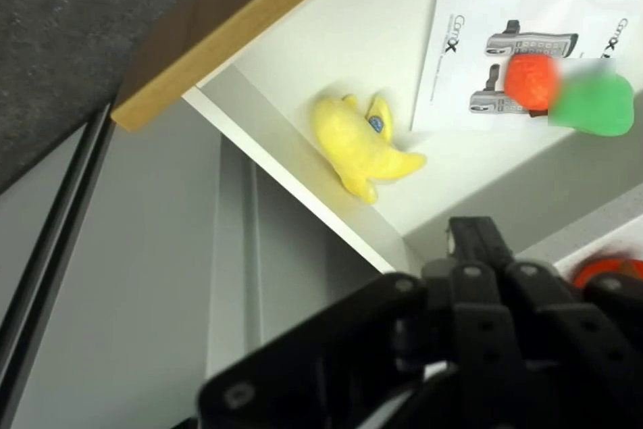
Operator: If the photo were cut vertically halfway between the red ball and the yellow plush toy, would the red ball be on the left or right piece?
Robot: right
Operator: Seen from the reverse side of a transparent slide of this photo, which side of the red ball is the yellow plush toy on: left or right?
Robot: right
